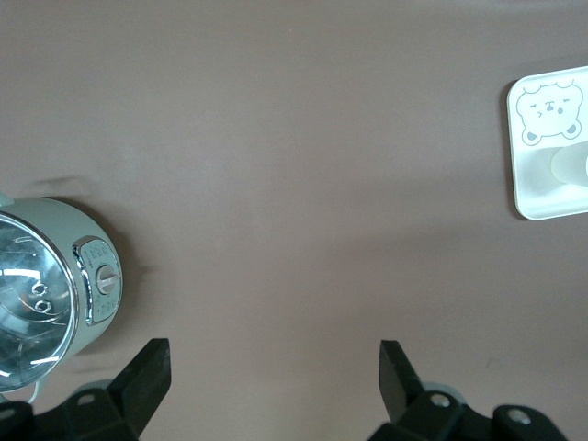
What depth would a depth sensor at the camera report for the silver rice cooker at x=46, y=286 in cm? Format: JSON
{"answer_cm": 46.5}
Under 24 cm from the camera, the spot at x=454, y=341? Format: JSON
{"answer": false}
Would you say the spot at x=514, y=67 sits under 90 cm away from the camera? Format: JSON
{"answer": true}
